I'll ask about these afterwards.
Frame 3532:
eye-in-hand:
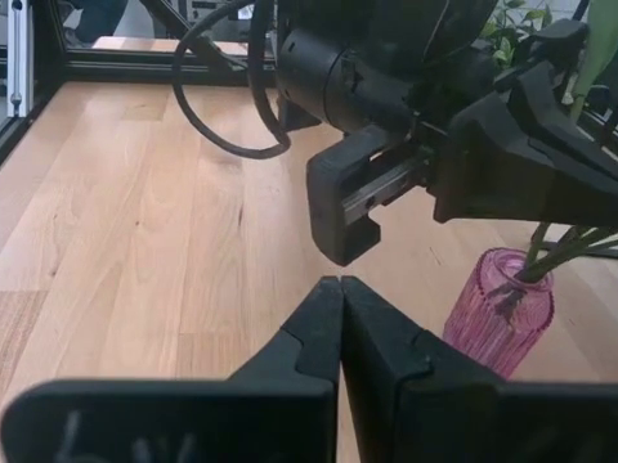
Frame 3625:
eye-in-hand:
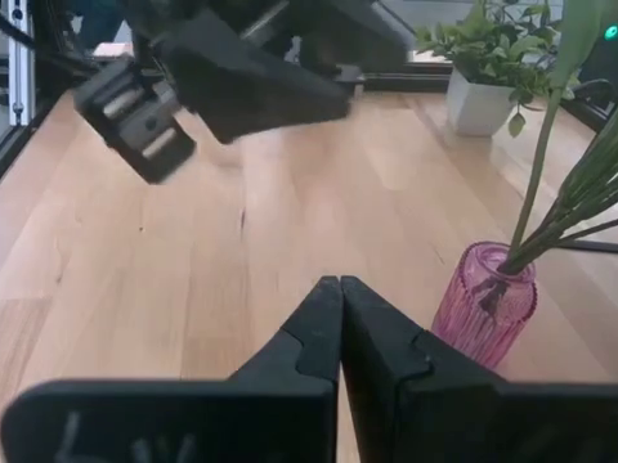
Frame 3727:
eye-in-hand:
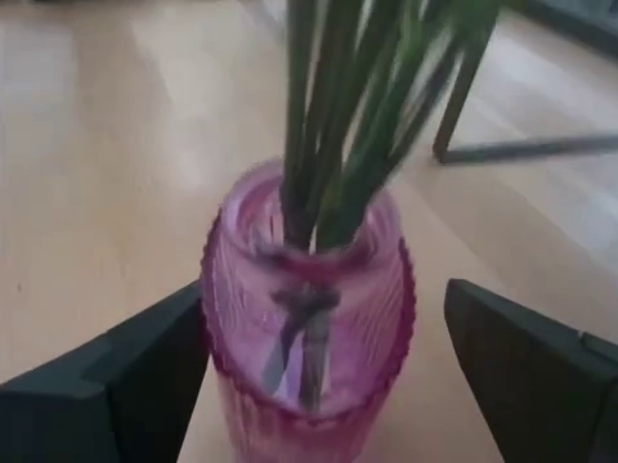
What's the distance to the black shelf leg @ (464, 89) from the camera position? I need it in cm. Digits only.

20.2

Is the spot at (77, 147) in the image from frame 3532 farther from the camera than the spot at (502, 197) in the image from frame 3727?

Yes.

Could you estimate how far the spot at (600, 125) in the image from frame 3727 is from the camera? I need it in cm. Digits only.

26.4

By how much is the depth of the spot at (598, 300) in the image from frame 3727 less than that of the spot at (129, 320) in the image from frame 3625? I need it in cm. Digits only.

11.3

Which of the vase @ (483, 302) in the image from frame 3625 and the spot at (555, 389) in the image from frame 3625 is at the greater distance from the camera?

vase @ (483, 302) in the image from frame 3625

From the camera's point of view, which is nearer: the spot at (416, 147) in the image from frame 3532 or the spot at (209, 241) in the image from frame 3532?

spot at (416, 147) in the image from frame 3532

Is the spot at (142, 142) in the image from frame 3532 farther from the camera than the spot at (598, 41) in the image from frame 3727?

Yes.

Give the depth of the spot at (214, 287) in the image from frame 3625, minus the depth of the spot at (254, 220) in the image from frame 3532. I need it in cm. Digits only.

-5.8

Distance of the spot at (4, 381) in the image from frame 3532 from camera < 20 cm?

No.

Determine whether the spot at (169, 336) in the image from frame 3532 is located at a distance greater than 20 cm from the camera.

Yes.

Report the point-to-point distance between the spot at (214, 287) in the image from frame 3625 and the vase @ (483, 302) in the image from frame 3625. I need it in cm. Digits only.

18.6

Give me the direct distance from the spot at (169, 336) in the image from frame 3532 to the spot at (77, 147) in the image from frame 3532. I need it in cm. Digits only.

26.7

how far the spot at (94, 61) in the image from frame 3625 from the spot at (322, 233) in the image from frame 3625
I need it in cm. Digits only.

43.1

